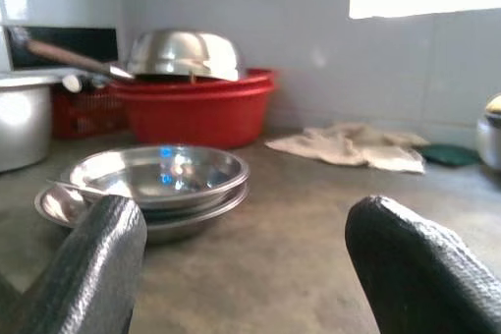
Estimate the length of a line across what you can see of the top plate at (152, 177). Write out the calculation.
Actual span ~ 17.0 cm
Opposite edges: (61, 177), (247, 177)
Span in the image = 247 - 61 = 186 px
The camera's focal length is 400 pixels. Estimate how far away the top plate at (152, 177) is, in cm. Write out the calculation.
Depth = focal length * actual span / span in the image = 400 * 17.0 / 186 = 36.6 cm
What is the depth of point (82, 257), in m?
0.068
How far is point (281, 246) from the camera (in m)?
0.315
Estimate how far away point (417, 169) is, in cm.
49.0
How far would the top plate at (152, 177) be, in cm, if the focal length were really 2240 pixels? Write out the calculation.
Depth = focal length * actual span / span in the image = 2240 * 17.0 / 186 = 204.7 cm
